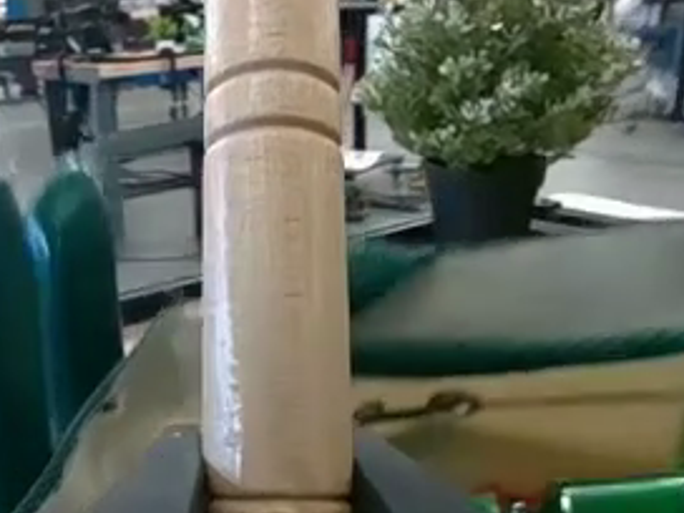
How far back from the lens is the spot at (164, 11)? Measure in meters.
3.58 m.
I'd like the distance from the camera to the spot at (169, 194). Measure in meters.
3.66 m.
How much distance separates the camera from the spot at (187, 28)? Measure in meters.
3.53 m.
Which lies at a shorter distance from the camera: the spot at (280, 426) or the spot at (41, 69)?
The spot at (280, 426).
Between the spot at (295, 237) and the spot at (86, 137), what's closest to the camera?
The spot at (295, 237).
